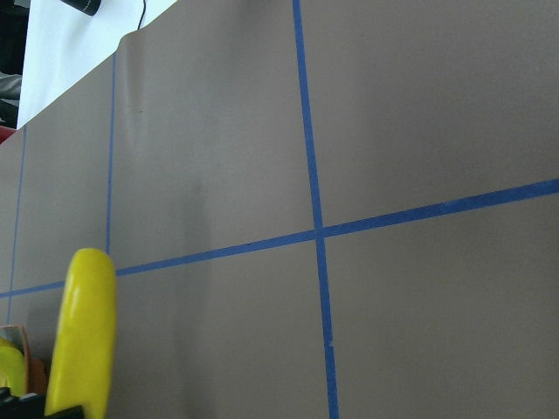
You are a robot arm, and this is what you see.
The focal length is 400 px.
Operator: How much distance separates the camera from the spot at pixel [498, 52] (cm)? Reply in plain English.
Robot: From the lens, the spot at pixel [498, 52] is about 31.6 cm away.
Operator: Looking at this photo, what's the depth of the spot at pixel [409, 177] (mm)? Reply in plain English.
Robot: The estimated depth of the spot at pixel [409, 177] from the camera is 348 mm.
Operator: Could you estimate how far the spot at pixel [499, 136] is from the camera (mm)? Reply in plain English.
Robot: The distance from the camera to the spot at pixel [499, 136] is 308 mm.
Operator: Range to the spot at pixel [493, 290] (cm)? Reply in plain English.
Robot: In this image, the depth of the spot at pixel [493, 290] is roughly 29.6 cm.
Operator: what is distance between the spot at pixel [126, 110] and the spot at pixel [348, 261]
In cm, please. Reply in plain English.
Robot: Between the spot at pixel [126, 110] and the spot at pixel [348, 261], the distance is 48.4 cm.
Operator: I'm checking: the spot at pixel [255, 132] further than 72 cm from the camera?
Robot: No.
